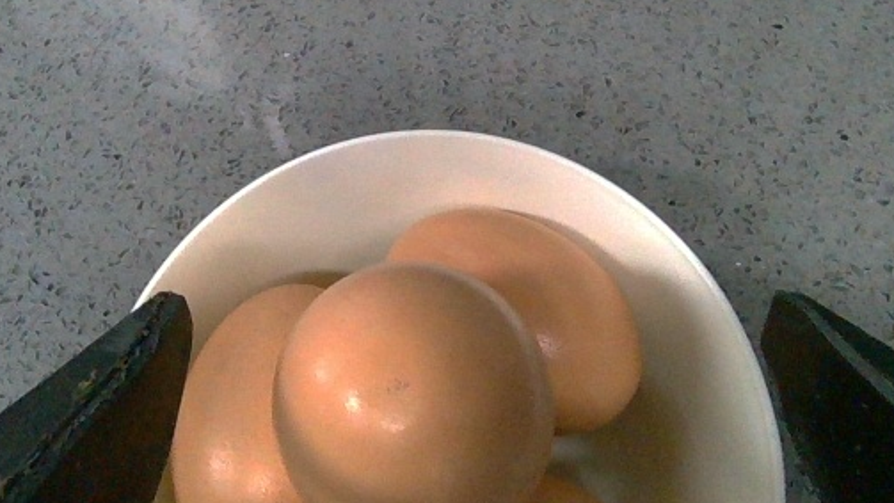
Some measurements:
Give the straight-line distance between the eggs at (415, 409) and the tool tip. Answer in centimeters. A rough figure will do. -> Roughly 2 centimeters
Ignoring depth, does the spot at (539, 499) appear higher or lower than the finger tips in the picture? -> Lower
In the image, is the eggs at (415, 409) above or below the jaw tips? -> Below
